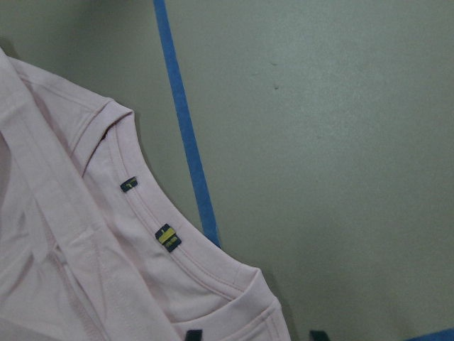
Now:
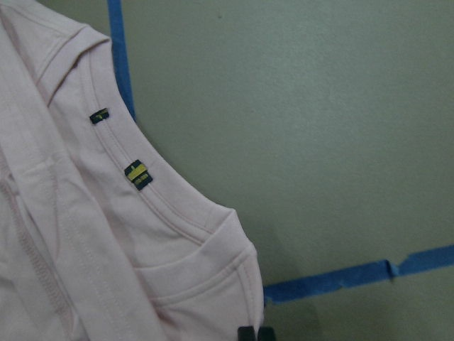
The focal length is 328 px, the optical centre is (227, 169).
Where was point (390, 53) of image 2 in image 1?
[444, 118]
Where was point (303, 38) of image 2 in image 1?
[359, 106]
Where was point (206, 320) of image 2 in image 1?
out of view
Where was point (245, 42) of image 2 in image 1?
[303, 112]
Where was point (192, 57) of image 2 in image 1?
[254, 129]
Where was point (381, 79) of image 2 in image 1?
[438, 144]
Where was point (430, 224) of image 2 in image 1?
out of view
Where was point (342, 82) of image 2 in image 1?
[400, 149]
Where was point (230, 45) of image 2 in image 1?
[289, 115]
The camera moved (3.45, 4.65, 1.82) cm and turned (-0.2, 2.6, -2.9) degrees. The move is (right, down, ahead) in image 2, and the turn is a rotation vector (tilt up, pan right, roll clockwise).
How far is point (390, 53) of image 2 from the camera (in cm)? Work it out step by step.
Match in image 1: (444, 118)
Lens distortion: small
Corrected for the turn = (444, 118) rotated by (0.2, -2.6, 2.9) degrees = (426, 129)
Parallax in y = 129 - 53 = 76 px
Pixels from centre = 129 - 169 = -40 px
Depth = (focal length × move down - pixels from centre × move ahead) / parallax = (328 × 4.65 - (-40) × 1.82) / 76 = (1525.2 - (-72.8)) / 76 = 1598 / 76 = 21.0 cm
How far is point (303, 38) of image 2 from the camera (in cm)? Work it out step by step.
Match in image 1: (359, 106)
Lens distortion: small
Corrected for the turn = (359, 106) rotated by (0.2, -2.6, 2.9) degrees = (345, 112)
Parallax in y = 112 - 38 = 74 px
Pixels from centre = 112 - 169 = -57 px
Depth = (focal length × move down - pixels from centre × move ahead) / parallax = (328 × 4.65 - (-57) × 1.82) / 74 = (1525.2 - (-103.74)) / 74 = 1628.94 / 74 = 22.0 cm
